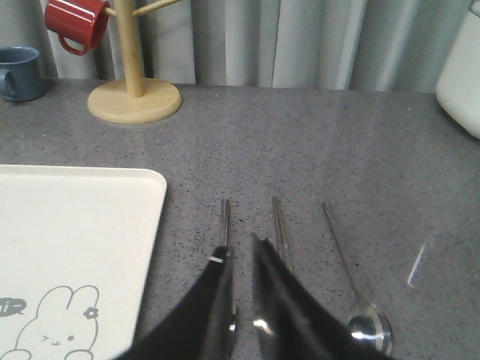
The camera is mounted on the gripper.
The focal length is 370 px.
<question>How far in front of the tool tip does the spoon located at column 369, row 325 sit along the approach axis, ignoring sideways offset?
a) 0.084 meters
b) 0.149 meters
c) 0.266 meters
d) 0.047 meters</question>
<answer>b) 0.149 meters</answer>
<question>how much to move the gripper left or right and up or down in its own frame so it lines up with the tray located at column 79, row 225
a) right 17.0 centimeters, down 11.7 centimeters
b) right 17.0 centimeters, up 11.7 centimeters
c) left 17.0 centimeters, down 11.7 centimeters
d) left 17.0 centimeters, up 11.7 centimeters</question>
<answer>c) left 17.0 centimeters, down 11.7 centimeters</answer>
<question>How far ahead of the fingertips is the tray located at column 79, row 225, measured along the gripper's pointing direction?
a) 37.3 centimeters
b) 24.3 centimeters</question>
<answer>b) 24.3 centimeters</answer>
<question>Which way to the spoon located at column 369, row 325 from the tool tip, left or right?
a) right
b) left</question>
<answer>a) right</answer>
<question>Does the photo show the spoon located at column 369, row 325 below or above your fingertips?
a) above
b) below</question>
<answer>b) below</answer>
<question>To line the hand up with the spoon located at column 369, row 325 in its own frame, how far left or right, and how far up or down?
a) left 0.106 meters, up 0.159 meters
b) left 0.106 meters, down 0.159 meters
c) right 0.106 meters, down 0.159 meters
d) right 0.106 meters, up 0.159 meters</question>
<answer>c) right 0.106 meters, down 0.159 meters</answer>
